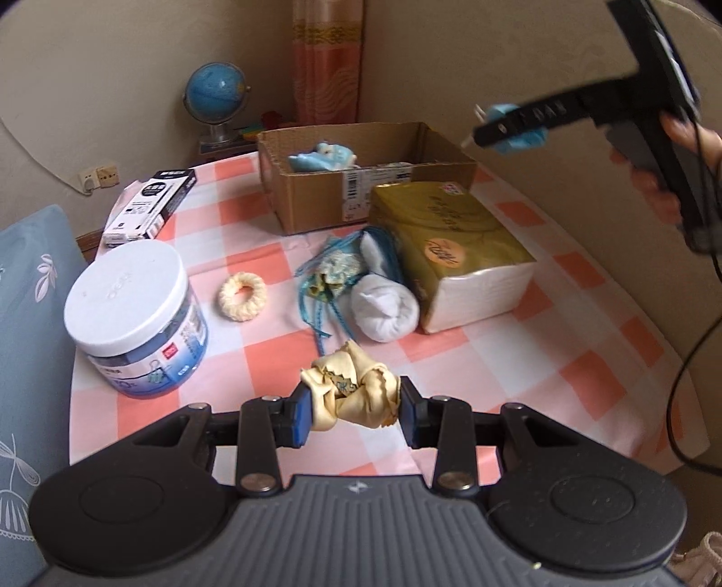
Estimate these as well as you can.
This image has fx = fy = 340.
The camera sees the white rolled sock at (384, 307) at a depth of 23 centimeters.
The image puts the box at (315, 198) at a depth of 31 centimeters.
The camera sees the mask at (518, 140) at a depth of 20 centimeters.
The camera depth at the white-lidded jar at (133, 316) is 17 centimeters.
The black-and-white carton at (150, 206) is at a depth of 34 centimeters.
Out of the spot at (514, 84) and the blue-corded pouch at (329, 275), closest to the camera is the blue-corded pouch at (329, 275).
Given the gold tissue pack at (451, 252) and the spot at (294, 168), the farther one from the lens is the spot at (294, 168).
